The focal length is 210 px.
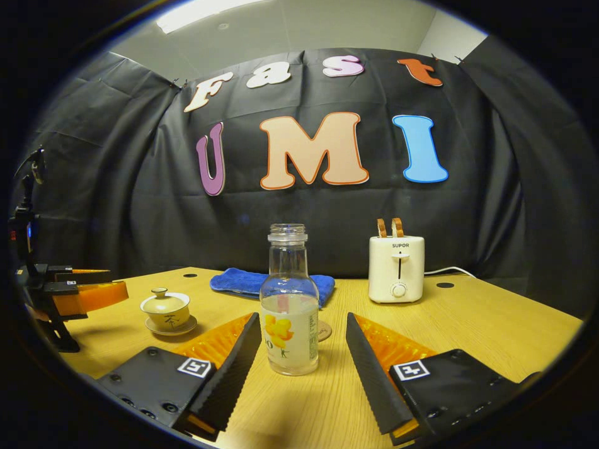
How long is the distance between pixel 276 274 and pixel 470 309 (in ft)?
1.262

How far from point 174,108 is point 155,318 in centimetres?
141.0

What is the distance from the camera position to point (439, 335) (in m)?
0.200

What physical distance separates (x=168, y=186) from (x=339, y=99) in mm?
935

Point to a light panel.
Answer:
(210, 9)

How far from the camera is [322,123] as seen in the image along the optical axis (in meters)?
0.640

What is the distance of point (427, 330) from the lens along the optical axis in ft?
0.754

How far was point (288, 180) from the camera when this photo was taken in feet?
2.208

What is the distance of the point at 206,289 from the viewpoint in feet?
1.683

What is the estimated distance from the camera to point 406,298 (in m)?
0.350

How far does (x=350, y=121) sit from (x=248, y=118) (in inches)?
17.19

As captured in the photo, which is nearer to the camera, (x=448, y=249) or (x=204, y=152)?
(x=448, y=249)

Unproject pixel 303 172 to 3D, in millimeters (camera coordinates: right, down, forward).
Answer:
(14, -198, 658)

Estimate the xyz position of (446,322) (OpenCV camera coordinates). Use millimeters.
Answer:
(249, 191, 235)

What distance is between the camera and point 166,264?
0.892 m

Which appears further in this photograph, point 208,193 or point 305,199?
point 208,193

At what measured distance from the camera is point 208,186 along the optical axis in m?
0.786
